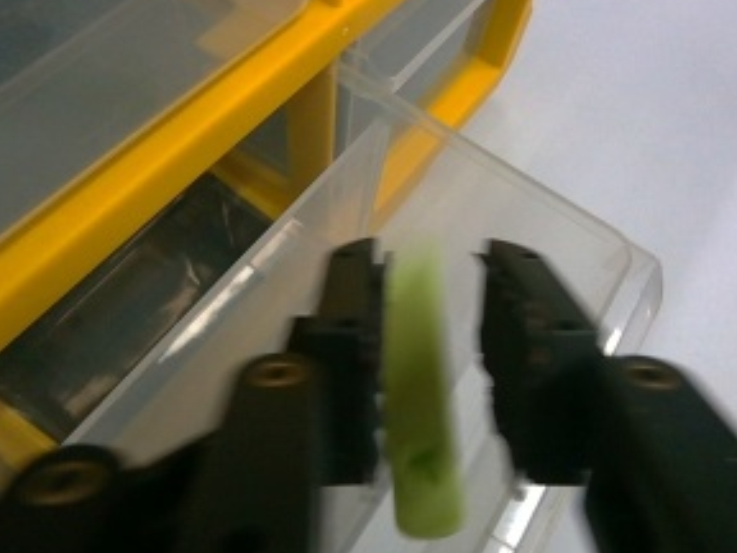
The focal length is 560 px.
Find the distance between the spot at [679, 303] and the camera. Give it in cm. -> ~23.8 cm
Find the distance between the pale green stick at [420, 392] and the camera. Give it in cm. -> ~9.3 cm
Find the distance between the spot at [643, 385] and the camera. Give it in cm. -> ~6.6 cm
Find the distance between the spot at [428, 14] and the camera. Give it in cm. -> ~15.3 cm
